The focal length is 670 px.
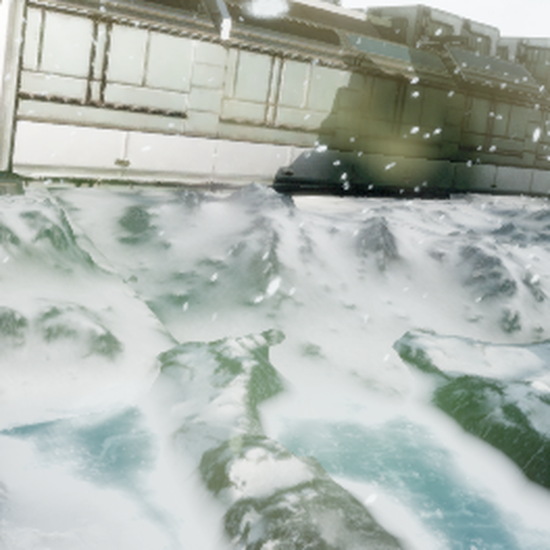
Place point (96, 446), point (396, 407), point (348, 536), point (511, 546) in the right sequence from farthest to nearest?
point (396, 407)
point (96, 446)
point (511, 546)
point (348, 536)

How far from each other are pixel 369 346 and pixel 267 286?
4.87 feet

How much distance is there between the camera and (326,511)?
15.2 ft

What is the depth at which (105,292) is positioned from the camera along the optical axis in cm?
796

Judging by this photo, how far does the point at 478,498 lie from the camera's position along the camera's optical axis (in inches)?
228

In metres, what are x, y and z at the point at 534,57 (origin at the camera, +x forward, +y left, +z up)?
(19.96, -8.30, 6.96)

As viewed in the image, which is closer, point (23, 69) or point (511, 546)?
point (511, 546)

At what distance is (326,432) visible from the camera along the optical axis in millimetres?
6511

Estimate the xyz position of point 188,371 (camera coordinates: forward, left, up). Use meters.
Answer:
(6.78, 0.82, -0.89)

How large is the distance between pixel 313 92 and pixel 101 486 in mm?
10058

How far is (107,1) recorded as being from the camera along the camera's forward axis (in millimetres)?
11190

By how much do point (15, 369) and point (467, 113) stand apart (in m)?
13.6

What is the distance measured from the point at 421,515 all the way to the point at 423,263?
17.7 feet

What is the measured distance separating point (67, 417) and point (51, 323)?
106 cm

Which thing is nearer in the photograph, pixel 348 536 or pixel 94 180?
pixel 348 536

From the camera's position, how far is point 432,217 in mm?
14633

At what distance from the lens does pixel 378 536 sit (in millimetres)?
4611

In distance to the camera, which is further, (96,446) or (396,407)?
(396,407)

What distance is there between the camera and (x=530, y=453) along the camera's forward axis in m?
5.86

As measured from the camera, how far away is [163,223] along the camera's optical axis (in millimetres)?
9810

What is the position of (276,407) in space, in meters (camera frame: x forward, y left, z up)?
(6.58, -0.03, -1.20)

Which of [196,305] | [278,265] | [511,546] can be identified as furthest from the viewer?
[278,265]

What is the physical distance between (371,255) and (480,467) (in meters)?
4.44
